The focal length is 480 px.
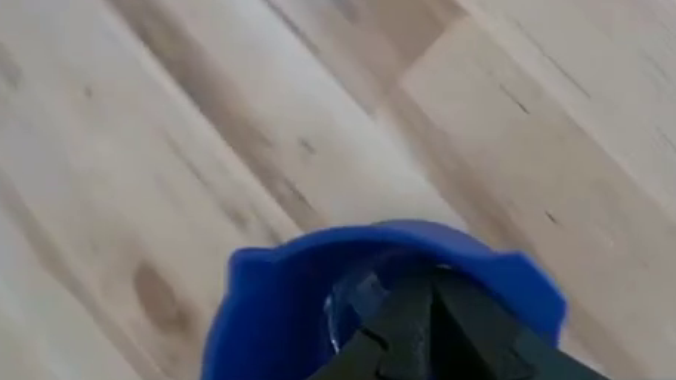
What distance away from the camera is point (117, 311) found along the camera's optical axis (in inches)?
7.92

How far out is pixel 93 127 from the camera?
0.656ft

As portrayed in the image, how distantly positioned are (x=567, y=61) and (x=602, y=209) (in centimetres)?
4.4

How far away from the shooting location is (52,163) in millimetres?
209

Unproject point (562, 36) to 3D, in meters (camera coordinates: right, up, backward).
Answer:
(0.065, 0.045, -0.135)

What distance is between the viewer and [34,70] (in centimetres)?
21.0

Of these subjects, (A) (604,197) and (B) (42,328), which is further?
(B) (42,328)

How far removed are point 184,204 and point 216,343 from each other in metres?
0.08

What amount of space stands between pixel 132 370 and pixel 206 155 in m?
0.10

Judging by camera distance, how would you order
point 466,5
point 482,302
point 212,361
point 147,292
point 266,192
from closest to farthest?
point 482,302 < point 212,361 < point 466,5 < point 266,192 < point 147,292

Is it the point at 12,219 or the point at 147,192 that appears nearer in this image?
the point at 147,192

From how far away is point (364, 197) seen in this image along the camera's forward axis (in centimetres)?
16.0

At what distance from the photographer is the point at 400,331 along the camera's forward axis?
0.236ft

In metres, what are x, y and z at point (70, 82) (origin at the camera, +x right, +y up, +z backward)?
(-0.106, 0.043, -0.203)

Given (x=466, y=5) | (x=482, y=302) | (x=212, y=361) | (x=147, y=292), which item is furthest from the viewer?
(x=147, y=292)

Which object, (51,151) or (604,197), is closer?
(604,197)

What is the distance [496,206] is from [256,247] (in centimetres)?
8.5

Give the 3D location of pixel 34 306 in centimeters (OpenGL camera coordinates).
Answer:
(-13.0, -5.1, -21.8)

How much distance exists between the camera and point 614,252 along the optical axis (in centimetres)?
13.2

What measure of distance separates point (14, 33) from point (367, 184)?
0.540 ft

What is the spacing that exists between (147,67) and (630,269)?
0.18 metres

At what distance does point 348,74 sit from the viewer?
6.29 inches

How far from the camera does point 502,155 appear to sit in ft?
0.47
